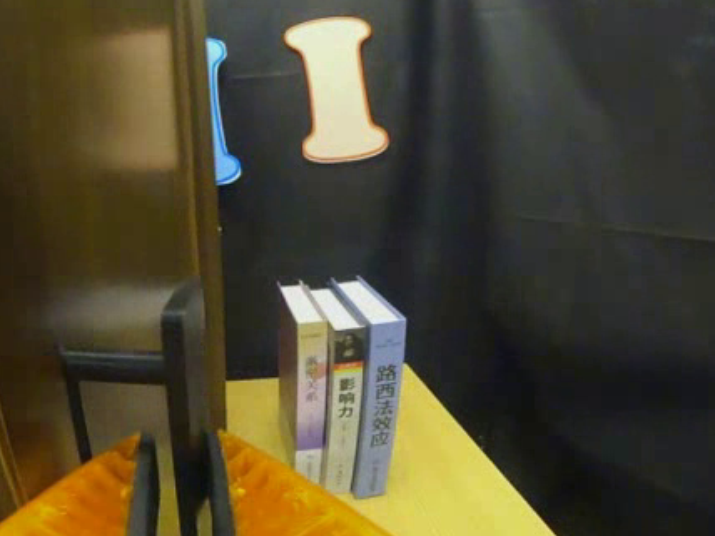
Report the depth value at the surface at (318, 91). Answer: About 38.1 inches.
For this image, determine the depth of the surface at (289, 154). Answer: The camera is 38.9 inches from the surface at (289, 154).
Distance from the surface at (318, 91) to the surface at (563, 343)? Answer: Approximately 26.2 inches.
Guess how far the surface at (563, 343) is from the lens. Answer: The depth is 28.8 inches.
